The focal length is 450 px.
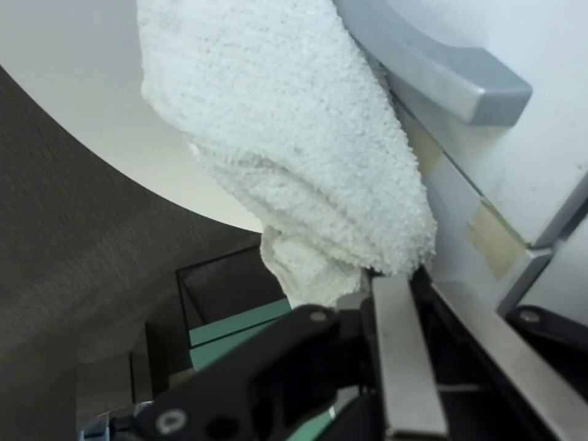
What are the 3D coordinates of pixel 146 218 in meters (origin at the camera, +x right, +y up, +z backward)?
(-0.490, 0.007, -1.513)

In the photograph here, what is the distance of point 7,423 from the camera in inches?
82.57

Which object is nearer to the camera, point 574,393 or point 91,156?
point 574,393

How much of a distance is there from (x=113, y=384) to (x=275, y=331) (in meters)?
2.066

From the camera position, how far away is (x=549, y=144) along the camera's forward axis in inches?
4.75

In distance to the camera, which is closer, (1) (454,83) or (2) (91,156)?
(1) (454,83)

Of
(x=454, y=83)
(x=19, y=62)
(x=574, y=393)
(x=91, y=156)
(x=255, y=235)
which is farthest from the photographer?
(x=255, y=235)

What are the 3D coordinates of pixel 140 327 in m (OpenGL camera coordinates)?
(-0.641, -0.451, -1.907)

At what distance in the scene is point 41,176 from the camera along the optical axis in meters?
1.295

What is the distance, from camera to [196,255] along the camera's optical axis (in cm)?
171.3

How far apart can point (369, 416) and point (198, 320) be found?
186.5 cm

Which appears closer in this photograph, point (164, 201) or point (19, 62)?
point (19, 62)

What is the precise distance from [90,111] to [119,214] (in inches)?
43.70

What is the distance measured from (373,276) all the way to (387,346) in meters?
0.052

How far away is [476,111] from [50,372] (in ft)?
7.259

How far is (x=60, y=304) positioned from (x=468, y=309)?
1.816 meters

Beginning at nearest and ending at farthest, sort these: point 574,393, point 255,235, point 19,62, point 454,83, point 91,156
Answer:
point 574,393 → point 454,83 → point 19,62 → point 91,156 → point 255,235

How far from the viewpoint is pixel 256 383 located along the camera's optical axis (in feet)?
0.305

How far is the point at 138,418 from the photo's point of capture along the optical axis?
0.081 m

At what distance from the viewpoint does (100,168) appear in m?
1.328

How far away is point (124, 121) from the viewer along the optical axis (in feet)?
1.458

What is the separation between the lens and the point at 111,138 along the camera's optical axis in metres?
0.457

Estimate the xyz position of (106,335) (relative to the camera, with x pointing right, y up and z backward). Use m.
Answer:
(-0.772, -0.476, -1.882)
